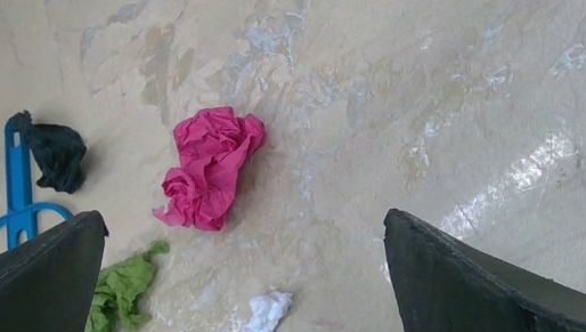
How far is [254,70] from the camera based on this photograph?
29.8 centimetres

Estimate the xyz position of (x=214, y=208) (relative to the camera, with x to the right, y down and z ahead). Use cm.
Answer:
(-4.2, 2.2, 26.2)

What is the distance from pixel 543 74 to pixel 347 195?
0.354 ft

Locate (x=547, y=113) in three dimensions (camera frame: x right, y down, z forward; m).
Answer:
(0.116, -0.024, 0.237)

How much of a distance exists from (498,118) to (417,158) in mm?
41

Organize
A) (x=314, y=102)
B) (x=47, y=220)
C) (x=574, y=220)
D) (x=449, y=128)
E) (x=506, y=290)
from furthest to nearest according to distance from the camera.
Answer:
(x=47, y=220)
(x=314, y=102)
(x=449, y=128)
(x=574, y=220)
(x=506, y=290)

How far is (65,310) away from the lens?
0.374 feet

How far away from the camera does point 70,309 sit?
4.63 inches

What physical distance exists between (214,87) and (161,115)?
0.042 meters

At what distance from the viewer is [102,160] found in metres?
0.328

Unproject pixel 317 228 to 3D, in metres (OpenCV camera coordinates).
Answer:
(0.012, 0.033, 0.265)

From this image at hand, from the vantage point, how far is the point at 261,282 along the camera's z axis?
0.270m

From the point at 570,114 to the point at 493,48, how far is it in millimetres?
47

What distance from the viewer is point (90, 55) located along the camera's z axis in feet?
1.156

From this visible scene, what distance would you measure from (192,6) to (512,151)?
214 millimetres

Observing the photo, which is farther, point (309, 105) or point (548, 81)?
point (309, 105)

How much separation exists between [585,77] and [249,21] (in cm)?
18.1

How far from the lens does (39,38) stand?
14.87 inches

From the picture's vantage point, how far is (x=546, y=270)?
0.737 ft

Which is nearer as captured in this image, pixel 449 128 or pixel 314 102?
pixel 449 128

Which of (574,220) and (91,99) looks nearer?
(574,220)

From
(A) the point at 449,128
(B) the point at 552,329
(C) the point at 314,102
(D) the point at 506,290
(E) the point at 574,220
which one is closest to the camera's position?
(B) the point at 552,329

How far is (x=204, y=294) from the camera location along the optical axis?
0.280m
